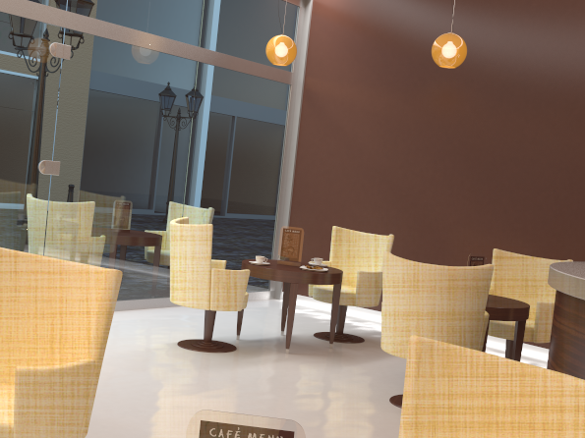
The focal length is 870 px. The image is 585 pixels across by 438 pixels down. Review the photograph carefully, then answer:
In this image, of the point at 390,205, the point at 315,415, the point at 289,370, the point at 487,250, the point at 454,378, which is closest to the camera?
the point at 454,378

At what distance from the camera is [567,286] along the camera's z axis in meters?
4.29

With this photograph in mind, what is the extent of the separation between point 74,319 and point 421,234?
591 cm

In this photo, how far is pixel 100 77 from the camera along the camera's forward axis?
25.9 ft

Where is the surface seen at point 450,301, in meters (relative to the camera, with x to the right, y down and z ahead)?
(1.00, 0.52, 5.47)

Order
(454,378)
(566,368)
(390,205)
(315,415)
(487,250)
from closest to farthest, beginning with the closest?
(454,378) → (566,368) → (315,415) → (487,250) → (390,205)

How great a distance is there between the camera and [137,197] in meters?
8.38

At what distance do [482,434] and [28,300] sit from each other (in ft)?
6.84

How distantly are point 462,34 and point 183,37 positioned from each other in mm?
2819

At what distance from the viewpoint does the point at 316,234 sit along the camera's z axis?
391 inches

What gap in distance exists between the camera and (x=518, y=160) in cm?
836

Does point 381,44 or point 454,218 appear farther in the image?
point 381,44

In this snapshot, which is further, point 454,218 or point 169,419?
point 454,218

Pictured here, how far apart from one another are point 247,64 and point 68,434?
665 centimetres

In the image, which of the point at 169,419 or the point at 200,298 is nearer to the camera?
the point at 169,419

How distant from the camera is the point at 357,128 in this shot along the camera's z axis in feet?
31.6

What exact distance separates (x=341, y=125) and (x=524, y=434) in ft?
24.9

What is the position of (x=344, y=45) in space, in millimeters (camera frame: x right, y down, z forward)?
(587, -1947, 9775)

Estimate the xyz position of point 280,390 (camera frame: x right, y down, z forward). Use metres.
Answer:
(-0.08, 1.16, 5.88)

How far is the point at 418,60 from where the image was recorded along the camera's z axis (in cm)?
918

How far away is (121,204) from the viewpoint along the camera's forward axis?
824 cm

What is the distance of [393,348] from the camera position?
5665 millimetres

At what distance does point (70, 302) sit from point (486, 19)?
6.24 m
